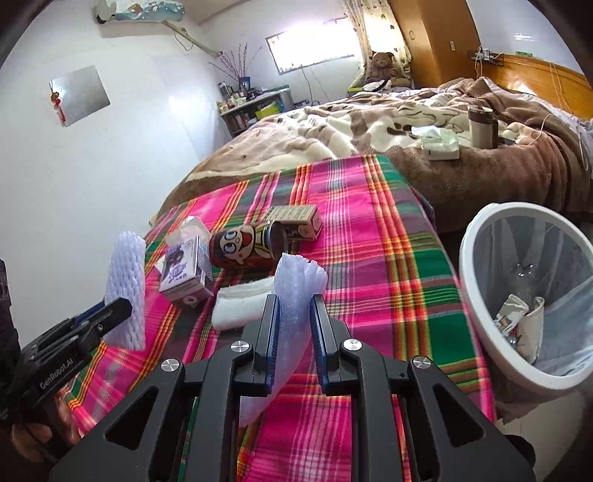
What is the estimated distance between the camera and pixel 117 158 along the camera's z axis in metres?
1.041

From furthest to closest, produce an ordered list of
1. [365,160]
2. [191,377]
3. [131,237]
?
[365,160], [131,237], [191,377]

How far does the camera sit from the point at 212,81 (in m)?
1.938

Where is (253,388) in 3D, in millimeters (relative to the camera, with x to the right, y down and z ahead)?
(-12, 46, 63)

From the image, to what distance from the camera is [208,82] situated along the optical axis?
6.117 feet

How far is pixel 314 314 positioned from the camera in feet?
0.330

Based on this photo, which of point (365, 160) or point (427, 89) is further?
point (427, 89)

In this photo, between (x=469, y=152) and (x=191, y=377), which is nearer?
(x=191, y=377)

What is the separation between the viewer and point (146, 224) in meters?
1.278

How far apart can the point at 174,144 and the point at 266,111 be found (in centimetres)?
103.4

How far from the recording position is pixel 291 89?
2.166m

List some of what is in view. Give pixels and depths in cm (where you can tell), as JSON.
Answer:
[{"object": "red cartoon can", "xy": [241, 248], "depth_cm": 24.1}, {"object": "tissue box", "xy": [441, 148], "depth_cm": 42.5}, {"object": "white mesh bin", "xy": [478, 297]}, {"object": "flask", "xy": [480, 126]}, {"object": "beige box", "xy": [297, 221], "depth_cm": 25.8}, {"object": "small carton", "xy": [185, 274], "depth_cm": 21.2}]

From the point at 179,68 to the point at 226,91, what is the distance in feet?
2.337

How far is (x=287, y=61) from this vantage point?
1.948m

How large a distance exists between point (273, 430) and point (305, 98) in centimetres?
278.2

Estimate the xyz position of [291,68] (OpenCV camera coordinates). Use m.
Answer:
(0.003, -2.019, 1.999)

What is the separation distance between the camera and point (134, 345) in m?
0.153

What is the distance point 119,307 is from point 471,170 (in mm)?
663
